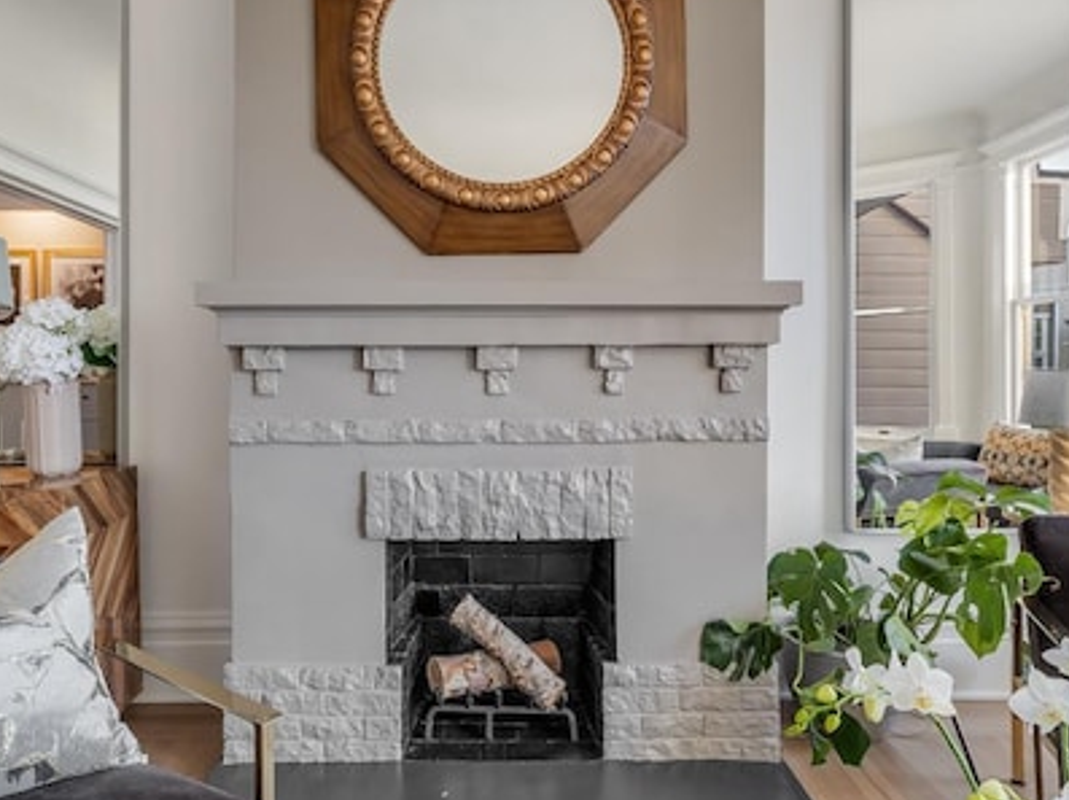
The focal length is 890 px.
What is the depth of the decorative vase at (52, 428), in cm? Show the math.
Edges: (50, 383), (55, 478)
Actual span ≈ 29.2 cm
Span in pixels = √((55 − 50)² + (478 − 383)²) = 95 px
Distance = focal length × actual span ÷ span in pixels = 890 × 29.2 ÷ 95 = 273.6 cm
